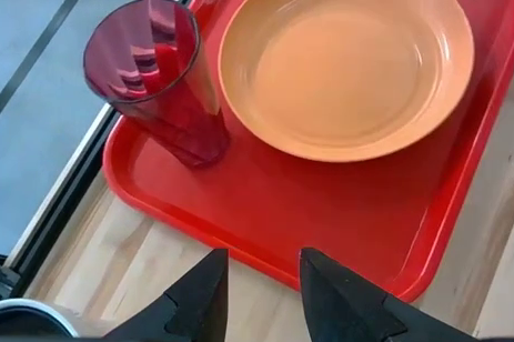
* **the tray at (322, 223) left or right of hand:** right
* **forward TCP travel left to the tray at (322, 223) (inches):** 8.9
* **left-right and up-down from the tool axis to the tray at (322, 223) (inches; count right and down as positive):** (2.9, 3.3)
